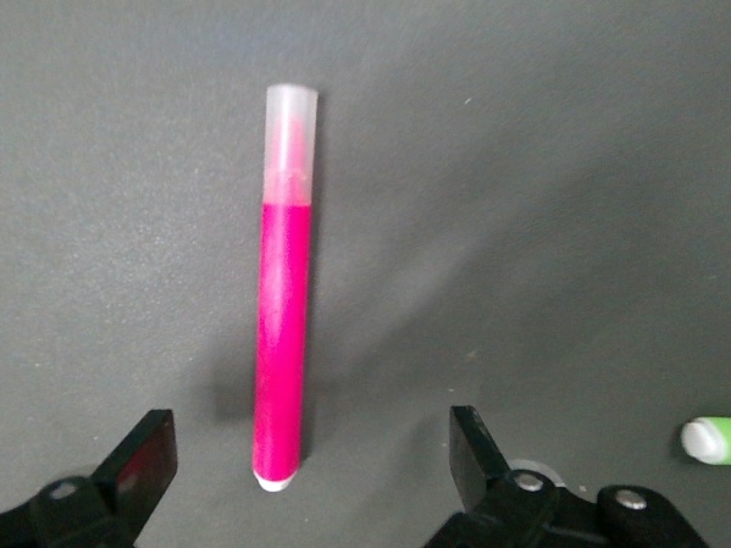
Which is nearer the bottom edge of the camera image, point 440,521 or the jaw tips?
Point 440,521 is nearer the bottom of the camera image than the jaw tips.
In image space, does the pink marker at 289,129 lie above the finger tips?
Yes.
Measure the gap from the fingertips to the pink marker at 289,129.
Around 10.5 cm to the pink marker at 289,129.
